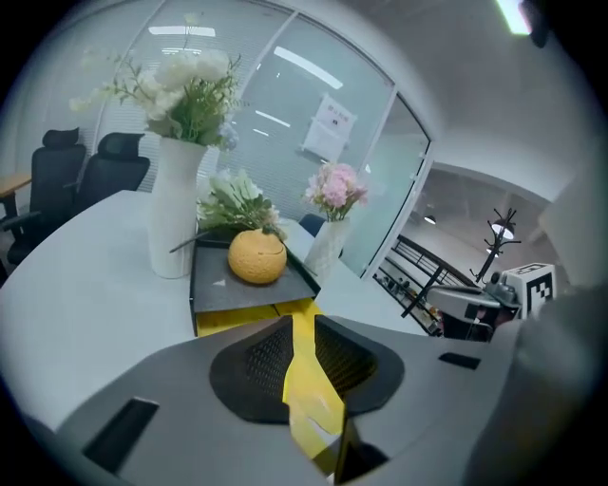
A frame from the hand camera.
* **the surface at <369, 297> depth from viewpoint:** 44 cm
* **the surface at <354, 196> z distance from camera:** 25 cm
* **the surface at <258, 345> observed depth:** 6 cm
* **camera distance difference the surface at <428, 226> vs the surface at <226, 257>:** 340 cm
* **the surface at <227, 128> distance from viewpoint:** 17 cm
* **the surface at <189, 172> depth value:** 17 cm
